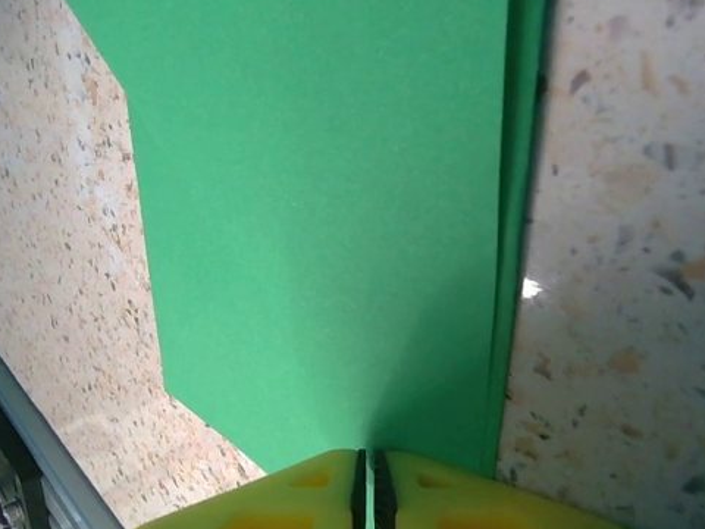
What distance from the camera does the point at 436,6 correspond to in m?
0.061

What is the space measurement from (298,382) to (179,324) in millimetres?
43

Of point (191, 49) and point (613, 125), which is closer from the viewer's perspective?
point (613, 125)

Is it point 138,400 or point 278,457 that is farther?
point 138,400

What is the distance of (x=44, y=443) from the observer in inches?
11.27

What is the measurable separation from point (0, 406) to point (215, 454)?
24.6 centimetres

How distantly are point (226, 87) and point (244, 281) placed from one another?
3.4 centimetres

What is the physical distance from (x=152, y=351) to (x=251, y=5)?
9.9 cm

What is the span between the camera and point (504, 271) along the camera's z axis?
6.7cm

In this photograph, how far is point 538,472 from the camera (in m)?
0.072

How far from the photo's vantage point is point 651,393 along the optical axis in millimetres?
59

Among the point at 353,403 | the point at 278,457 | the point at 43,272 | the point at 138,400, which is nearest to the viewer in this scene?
the point at 353,403

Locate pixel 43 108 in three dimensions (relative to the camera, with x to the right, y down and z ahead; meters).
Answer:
(-0.085, -0.043, 0.158)

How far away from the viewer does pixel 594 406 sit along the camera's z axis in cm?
6.4

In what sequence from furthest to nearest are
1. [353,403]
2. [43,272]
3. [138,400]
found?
[43,272], [138,400], [353,403]

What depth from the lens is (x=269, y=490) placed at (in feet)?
0.244

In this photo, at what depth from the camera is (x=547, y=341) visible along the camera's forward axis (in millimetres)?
66

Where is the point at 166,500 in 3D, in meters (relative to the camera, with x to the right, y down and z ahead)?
(-0.056, 0.071, 0.174)

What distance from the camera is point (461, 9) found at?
5.9 centimetres

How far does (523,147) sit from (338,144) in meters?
0.026

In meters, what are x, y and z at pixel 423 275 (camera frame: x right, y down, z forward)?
(0.009, 0.001, 0.074)

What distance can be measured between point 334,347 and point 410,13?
50 millimetres

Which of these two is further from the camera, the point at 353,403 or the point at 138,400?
the point at 138,400
